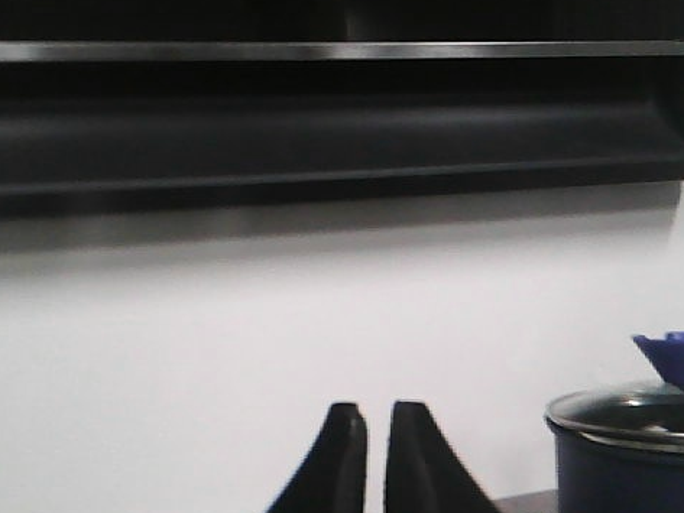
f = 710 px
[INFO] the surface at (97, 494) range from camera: 24.2 inches
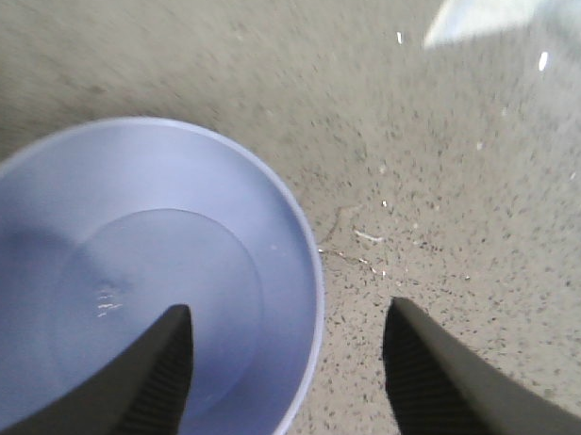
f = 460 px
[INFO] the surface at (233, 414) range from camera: 8.0 inches
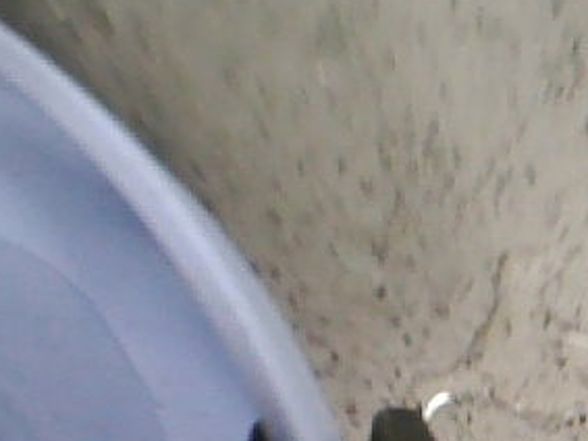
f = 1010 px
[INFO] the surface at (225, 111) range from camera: 7.8 inches
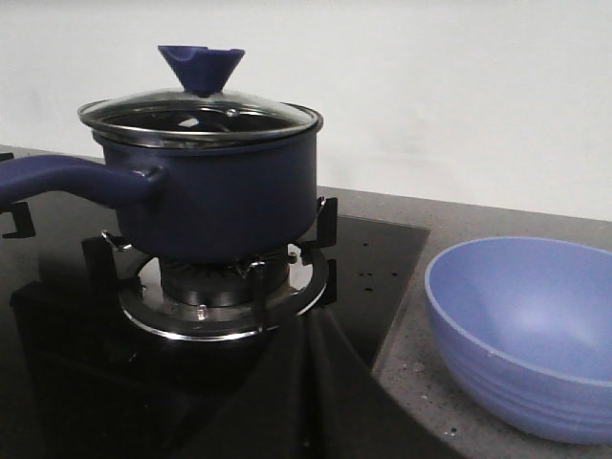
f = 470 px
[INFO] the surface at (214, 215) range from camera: 12.1 inches
